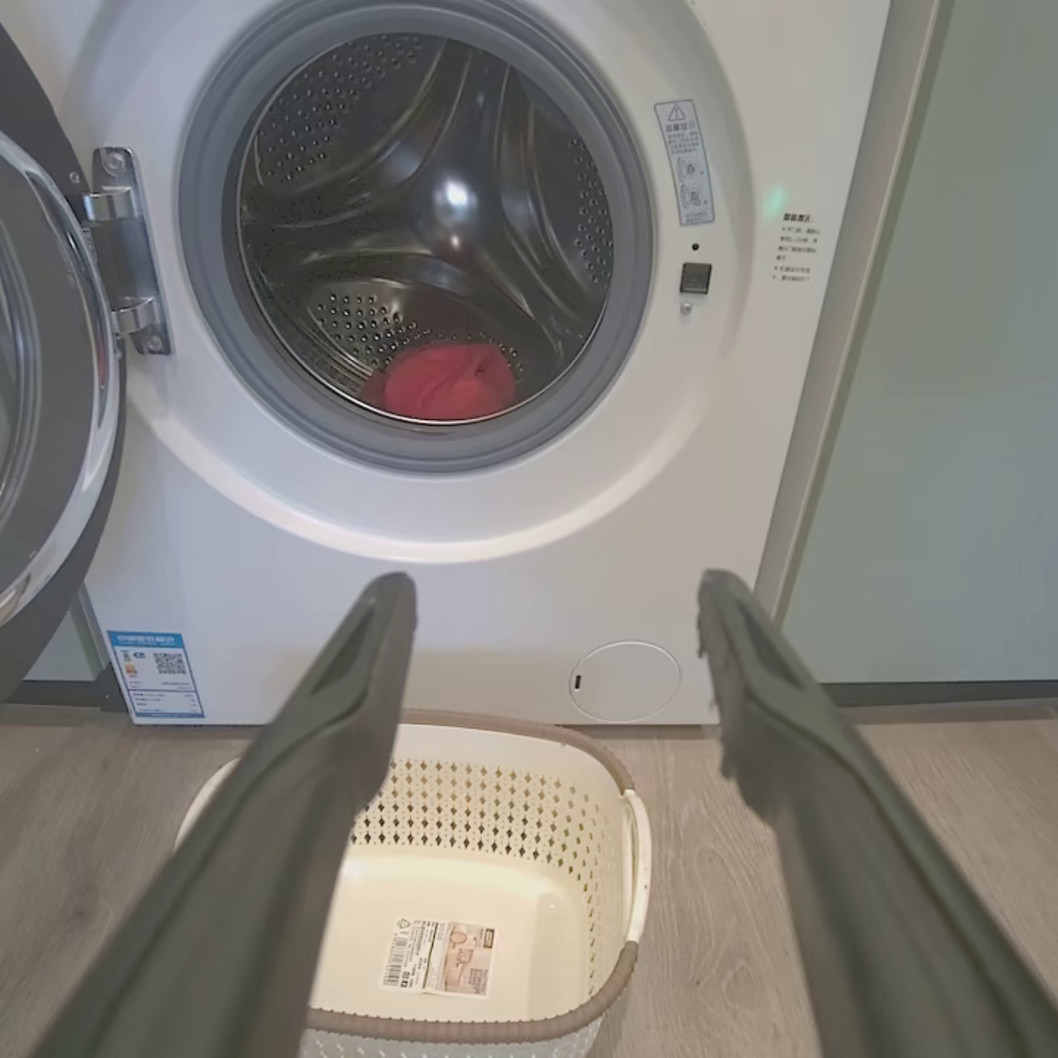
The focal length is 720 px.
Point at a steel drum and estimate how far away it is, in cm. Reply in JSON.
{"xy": [434, 235], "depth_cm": 52.3}
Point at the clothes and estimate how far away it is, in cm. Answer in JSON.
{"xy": [441, 387], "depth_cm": 57.9}
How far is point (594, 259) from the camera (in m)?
0.532
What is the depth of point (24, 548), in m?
0.366
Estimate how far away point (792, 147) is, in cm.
48.4
